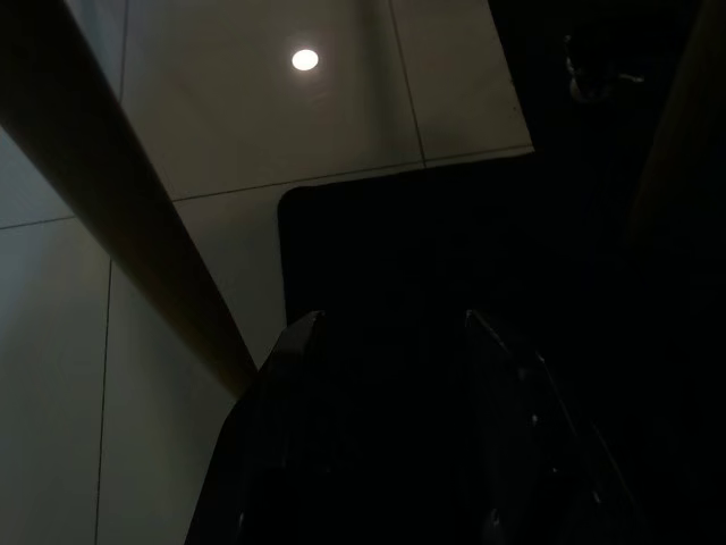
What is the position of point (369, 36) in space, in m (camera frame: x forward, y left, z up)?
(0.948, -0.015, 0.494)

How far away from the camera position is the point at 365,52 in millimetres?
937

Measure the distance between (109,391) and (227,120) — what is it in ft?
1.780

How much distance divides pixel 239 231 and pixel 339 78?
1.233ft

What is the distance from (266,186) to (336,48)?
0.344 meters

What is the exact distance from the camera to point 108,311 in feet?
2.616

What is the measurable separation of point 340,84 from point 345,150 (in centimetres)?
15.5

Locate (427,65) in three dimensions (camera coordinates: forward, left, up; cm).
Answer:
(92.1, -13.3, 42.2)

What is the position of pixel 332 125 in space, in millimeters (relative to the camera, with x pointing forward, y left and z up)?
(891, 57, 288)

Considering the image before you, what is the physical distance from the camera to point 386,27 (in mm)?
954

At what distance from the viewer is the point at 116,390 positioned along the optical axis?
0.750 metres

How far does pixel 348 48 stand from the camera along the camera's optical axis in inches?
37.10

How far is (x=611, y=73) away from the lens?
798mm

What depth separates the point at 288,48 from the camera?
958mm

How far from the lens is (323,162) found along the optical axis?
0.865 m

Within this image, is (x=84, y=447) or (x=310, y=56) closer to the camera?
(x=84, y=447)

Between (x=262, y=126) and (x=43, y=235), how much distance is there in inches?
18.37

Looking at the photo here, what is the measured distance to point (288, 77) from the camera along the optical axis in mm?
933

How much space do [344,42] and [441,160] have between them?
344mm

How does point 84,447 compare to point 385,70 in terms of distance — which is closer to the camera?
point 84,447
